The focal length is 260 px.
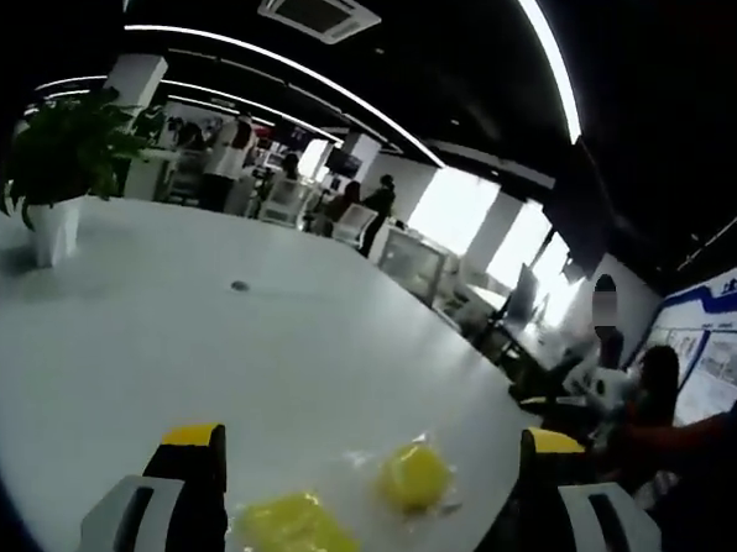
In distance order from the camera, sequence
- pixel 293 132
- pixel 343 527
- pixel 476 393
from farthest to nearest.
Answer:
pixel 293 132 > pixel 476 393 > pixel 343 527

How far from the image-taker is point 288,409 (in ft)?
0.936

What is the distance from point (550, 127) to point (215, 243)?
3490mm

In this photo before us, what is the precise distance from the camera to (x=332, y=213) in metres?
3.345

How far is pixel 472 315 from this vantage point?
214.7 centimetres

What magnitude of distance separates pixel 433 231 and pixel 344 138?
3.556 metres

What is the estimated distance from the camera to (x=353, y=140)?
19.571 feet

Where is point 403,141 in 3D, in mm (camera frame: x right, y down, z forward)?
(808, -3225, 5604)

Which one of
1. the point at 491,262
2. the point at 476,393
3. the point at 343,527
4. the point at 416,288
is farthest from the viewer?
the point at 491,262

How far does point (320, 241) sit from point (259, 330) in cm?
78.5

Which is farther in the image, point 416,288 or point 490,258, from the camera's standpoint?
point 490,258

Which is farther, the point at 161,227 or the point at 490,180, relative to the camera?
the point at 490,180

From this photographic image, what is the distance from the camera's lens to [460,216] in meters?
5.008

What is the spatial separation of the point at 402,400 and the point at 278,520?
0.308 m

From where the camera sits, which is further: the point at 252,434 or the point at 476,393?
the point at 476,393

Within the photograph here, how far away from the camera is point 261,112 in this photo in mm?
5854

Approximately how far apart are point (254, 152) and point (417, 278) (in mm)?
2133

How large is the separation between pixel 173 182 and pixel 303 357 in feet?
9.896

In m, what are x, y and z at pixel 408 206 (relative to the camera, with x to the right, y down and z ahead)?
(0.917, -1.614, 5.883)

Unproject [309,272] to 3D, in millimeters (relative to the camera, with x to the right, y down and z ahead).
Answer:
(-169, -12, 745)

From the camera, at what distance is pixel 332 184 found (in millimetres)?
3671

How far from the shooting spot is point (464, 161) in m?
4.934

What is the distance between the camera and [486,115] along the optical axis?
9.411 ft
